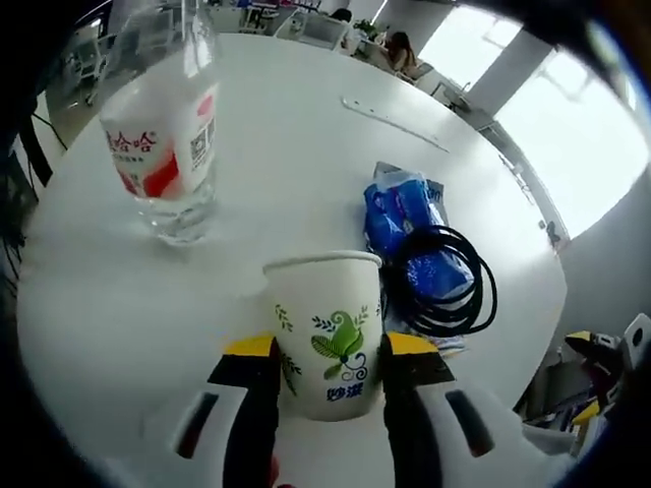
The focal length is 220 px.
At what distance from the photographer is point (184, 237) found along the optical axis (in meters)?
0.12

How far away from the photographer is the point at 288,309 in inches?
3.52

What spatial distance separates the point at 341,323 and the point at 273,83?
38.9cm

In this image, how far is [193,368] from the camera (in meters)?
0.10

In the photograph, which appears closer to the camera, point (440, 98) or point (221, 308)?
point (221, 308)

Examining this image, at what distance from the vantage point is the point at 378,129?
13.12 inches

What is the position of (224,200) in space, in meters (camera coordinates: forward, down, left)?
(0.163, -0.035, 0.091)

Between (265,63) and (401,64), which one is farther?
(401,64)

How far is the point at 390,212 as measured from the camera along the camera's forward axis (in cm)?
19.4

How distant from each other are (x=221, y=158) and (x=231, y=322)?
15.5cm

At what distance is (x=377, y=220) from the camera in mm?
188

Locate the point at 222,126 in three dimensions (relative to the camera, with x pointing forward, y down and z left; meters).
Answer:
(0.201, -0.136, 0.129)

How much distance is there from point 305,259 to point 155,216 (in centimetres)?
9.5

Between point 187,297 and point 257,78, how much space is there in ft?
1.22

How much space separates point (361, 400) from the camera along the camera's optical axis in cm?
8.1

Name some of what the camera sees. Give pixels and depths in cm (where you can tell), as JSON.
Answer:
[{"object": "black cable coil", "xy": [445, 280]}, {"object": "white paper cup", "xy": [328, 315], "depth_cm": 8.5}, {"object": "clear water bottle", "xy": [168, 142]}, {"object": "blue packet", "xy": [405, 216], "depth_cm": 20.1}]

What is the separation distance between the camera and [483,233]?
0.32 m

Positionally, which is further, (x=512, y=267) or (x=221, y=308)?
(x=512, y=267)
